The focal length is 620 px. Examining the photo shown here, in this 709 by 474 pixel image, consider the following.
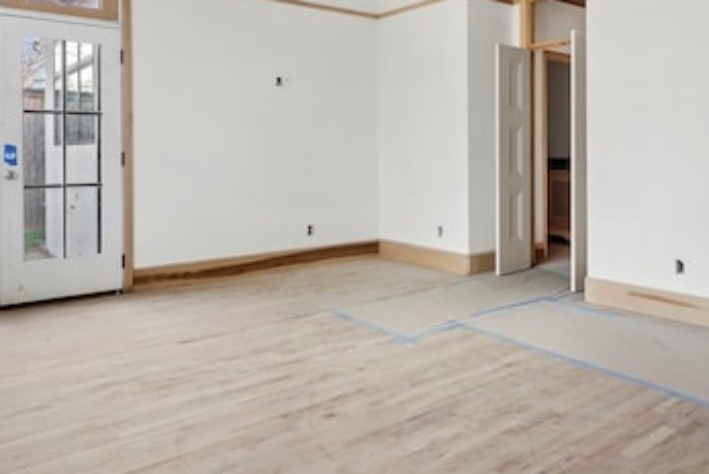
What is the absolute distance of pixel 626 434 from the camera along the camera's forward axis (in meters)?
2.50

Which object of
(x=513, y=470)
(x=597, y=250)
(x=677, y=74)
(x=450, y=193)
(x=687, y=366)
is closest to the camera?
(x=513, y=470)

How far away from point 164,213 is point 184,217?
180 millimetres

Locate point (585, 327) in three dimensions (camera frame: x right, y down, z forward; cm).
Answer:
(152, 59, 398)

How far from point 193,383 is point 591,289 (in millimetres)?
2873

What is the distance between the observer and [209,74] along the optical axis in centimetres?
580

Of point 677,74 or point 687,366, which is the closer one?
point 687,366

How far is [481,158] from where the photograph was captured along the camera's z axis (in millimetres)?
5824

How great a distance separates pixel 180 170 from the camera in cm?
576

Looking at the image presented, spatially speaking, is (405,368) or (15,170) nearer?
(405,368)

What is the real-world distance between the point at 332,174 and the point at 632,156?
3.24 m

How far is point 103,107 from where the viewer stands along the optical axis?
5.32 m

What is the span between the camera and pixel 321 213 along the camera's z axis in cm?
658

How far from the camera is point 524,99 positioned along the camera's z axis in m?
5.79

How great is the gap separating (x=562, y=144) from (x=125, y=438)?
7.14 meters

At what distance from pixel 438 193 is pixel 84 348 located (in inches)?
131

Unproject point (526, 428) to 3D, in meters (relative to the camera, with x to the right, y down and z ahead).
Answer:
(0.73, 0.79, 2.63)

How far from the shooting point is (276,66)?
613 cm

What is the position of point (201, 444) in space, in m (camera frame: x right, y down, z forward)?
(-0.58, 0.80, 2.71)

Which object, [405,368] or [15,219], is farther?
[15,219]

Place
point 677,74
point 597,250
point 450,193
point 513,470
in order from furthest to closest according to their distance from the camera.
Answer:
point 450,193 → point 597,250 → point 677,74 → point 513,470

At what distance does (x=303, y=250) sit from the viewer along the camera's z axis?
651cm

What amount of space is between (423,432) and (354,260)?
13.2 ft
